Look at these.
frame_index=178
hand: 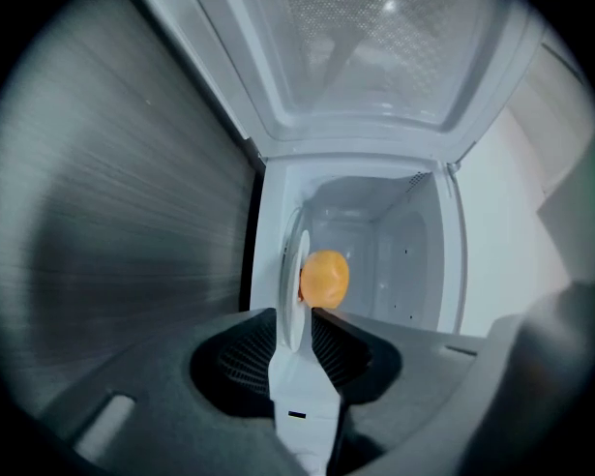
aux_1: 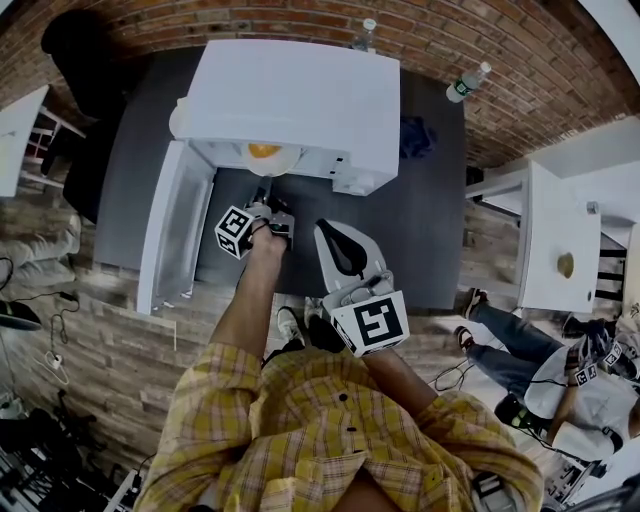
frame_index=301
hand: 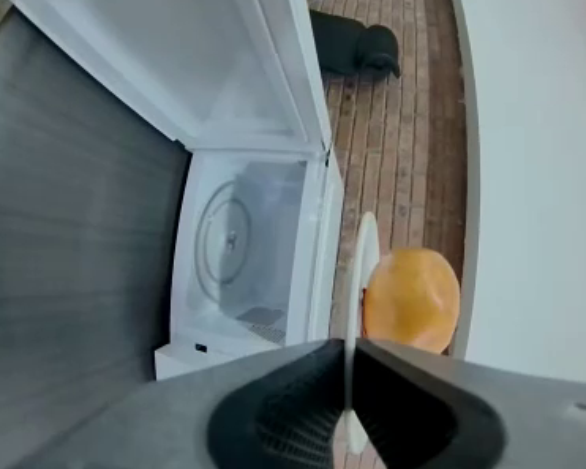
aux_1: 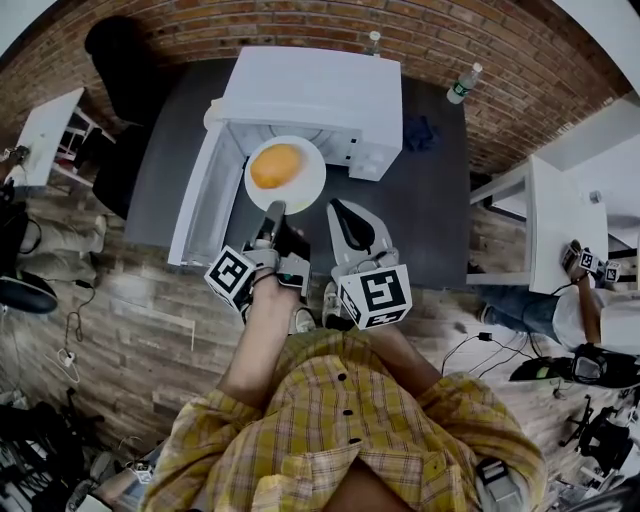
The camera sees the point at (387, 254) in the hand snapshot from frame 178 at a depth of 12.3 in.
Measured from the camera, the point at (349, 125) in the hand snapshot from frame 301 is 32.9 in away.
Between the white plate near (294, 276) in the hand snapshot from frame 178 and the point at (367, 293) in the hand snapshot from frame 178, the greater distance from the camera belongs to the point at (367, 293) in the hand snapshot from frame 178.
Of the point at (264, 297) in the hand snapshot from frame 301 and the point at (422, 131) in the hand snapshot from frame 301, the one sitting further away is the point at (422, 131) in the hand snapshot from frame 301.
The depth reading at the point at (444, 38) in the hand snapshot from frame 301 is 29.7 in.
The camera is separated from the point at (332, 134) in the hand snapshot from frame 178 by 4.9 in.
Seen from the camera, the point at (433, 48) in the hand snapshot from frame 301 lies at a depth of 30.2 in.
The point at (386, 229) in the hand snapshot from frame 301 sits 30.5 in from the camera.
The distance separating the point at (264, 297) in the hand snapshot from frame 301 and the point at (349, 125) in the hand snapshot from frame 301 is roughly 27.1 in.
